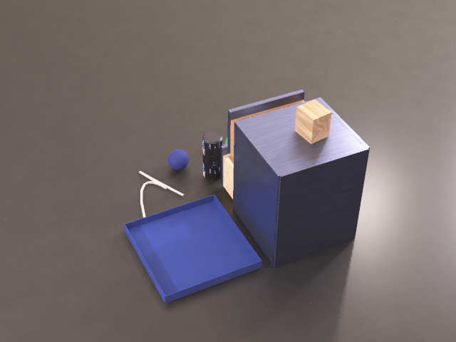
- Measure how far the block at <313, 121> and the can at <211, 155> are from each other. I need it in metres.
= 0.40
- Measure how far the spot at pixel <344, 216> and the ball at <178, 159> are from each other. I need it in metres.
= 0.49
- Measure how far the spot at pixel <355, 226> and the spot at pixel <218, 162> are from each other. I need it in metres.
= 0.40
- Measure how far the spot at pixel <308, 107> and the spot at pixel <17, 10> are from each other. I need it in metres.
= 1.48
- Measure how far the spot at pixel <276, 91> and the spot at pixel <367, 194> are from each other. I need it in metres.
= 0.52
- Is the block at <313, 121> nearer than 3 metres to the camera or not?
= Yep.
